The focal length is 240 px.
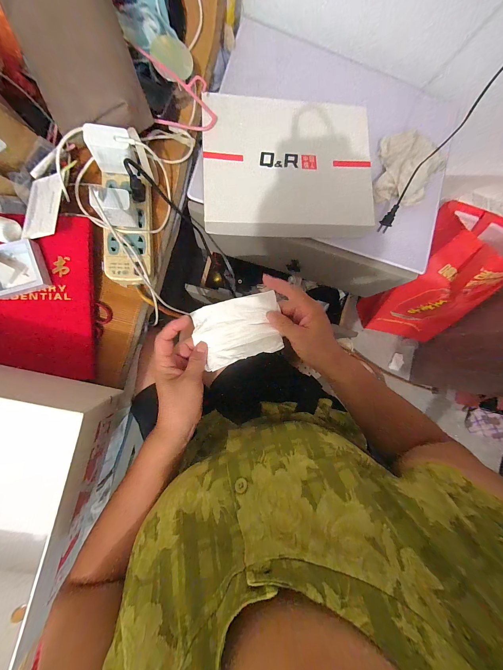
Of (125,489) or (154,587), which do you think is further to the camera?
(125,489)

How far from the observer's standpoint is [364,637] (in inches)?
5.08

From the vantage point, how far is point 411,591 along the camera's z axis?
0.141m

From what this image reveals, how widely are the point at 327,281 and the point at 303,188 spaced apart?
28.5 centimetres

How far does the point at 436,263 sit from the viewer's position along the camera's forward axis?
63.8 cm

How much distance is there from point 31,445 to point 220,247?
57.0cm

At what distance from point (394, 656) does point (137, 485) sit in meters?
0.270

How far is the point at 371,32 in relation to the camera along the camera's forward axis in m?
0.505

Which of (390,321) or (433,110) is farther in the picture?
(390,321)

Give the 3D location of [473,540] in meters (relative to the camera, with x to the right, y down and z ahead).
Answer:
(0.143, 0.132, 0.153)

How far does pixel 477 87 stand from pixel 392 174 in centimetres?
25.5

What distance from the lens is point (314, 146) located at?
16.37 inches

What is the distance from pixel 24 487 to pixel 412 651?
638 millimetres

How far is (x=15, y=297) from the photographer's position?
1.162ft

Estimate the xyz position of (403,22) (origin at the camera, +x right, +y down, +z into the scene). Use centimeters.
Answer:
(30.4, -62.6, 47.6)

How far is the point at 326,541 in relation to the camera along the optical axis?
0.177 metres

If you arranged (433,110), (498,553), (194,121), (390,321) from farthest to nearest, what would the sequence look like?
(390,321) → (433,110) → (194,121) → (498,553)

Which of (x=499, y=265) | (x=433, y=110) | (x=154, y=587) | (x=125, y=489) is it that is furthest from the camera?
(x=499, y=265)

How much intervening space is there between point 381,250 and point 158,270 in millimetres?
425

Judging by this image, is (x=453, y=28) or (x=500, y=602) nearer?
(x=500, y=602)

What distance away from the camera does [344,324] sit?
69.0cm

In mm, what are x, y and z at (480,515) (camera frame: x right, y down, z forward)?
(161, 127, 167)

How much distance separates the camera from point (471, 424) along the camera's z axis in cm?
94.6
